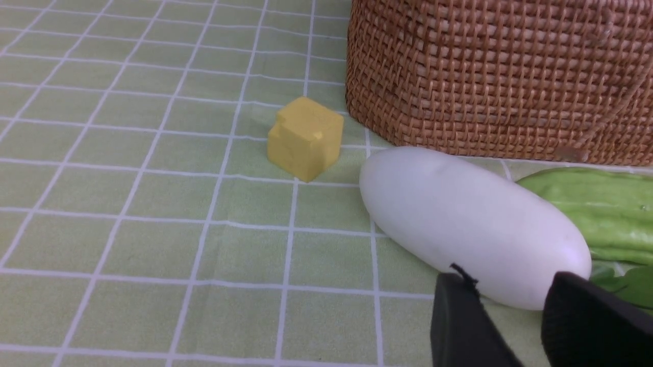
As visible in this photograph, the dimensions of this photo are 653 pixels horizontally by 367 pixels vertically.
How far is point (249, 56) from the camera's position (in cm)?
38.9

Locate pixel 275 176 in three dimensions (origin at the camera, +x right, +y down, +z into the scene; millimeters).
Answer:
(-34, -8, 289)

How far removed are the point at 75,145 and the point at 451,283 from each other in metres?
0.271

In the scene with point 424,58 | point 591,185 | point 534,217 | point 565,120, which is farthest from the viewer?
point 565,120

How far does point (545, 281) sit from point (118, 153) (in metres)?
0.252

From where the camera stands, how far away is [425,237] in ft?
0.734

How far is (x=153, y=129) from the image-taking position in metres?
0.312

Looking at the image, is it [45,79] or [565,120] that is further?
[45,79]

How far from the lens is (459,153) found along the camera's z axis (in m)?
0.315

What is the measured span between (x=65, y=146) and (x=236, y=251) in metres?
0.139

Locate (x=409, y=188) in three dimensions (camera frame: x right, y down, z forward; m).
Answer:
(0.040, 0.000, 0.227)

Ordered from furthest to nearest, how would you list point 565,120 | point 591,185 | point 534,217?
point 565,120 → point 591,185 → point 534,217

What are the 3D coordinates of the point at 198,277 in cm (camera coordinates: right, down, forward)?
(-6.6, 4.4, 23.4)

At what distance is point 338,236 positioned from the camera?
0.852 feet

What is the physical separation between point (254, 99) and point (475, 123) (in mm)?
160

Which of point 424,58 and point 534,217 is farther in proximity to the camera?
point 424,58

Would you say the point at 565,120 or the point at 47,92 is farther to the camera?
the point at 47,92

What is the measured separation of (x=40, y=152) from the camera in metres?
0.287

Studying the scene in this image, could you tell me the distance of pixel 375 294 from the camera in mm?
235

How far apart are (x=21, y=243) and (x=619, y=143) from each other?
0.363m

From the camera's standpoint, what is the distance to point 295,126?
0.887 feet

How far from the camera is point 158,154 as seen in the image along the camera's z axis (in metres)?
0.294

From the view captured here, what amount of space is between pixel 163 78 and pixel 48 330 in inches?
8.22
